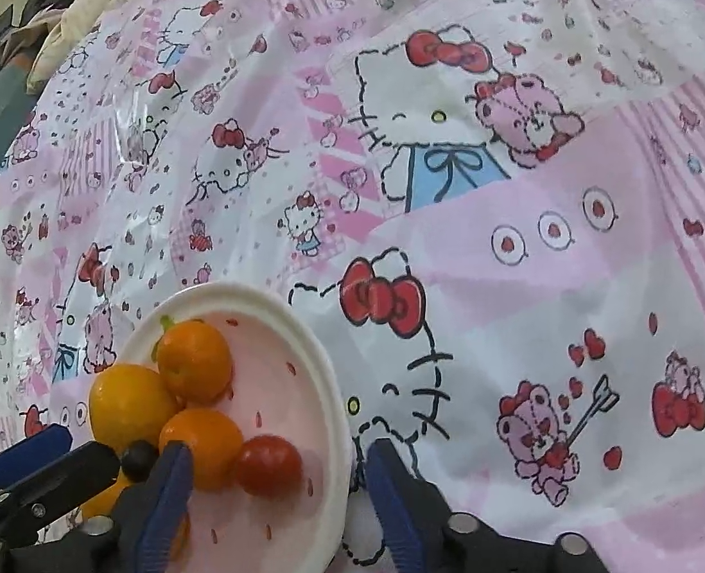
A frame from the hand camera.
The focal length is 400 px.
Q1. What's the distance to pixel (265, 502) from the camera position (inches)?
A1. 6.8 inches

Q2. What's the distance to pixel (293, 462) from the camera position (inches)?
A2. 6.4 inches

Q3. What's the distance to pixel (406, 376) from the camera position (inches)?
A3. 6.0 inches

Q4. What's the distance to pixel (427, 532) from the camera position (inches)?
A4. 2.8 inches

Q5. What's the distance to pixel (522, 130) from the camera position (inches)?
A5. 6.6 inches

Q6. What's the distance to pixel (574, 191) from the camera position (inches)?
A6. 5.8 inches

Q7. Where along the depth axis is pixel (191, 566), counting from the camera (inches)?
A7. 6.7 inches

